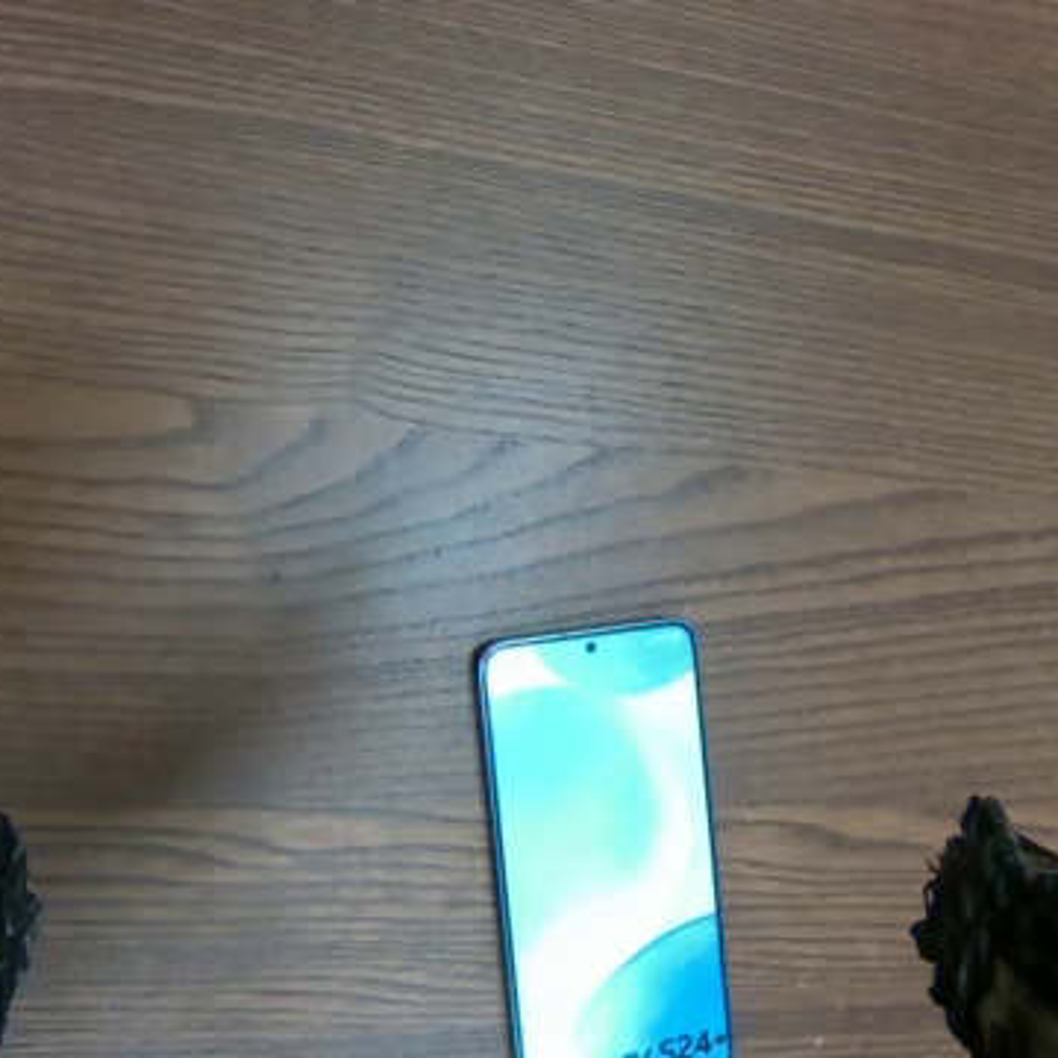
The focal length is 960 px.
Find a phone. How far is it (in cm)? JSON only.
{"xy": [586, 692], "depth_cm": 30.9}
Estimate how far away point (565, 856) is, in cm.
30.8
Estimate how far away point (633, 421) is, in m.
0.32
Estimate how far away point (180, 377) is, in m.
0.29
